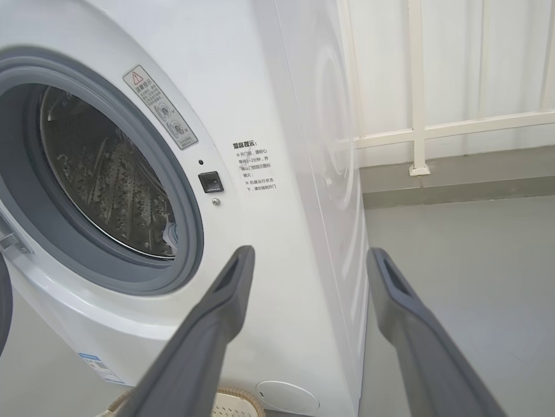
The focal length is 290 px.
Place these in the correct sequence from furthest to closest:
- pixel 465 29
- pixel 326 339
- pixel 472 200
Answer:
pixel 472 200
pixel 465 29
pixel 326 339

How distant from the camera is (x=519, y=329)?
20.07 inches

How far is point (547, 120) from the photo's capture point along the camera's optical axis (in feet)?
2.588

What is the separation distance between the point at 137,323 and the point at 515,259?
0.849 meters

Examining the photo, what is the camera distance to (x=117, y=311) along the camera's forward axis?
0.494m

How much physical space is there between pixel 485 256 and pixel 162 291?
0.760m

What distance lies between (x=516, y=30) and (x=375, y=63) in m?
0.409

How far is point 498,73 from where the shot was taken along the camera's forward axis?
2.686ft

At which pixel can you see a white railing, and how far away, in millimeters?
[417,133], 917 millimeters

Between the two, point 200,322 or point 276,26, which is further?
point 276,26

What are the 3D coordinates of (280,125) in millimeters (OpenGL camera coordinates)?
(3, 66, -229)

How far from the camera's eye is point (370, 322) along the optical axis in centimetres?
62.3

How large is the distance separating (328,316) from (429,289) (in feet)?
1.517

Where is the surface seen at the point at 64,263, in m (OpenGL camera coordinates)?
(-0.332, -0.086, -0.463)

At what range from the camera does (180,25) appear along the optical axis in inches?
8.34

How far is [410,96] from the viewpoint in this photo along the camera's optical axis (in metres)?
0.910

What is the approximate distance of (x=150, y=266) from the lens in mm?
480

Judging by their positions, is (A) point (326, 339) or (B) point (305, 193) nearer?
(B) point (305, 193)
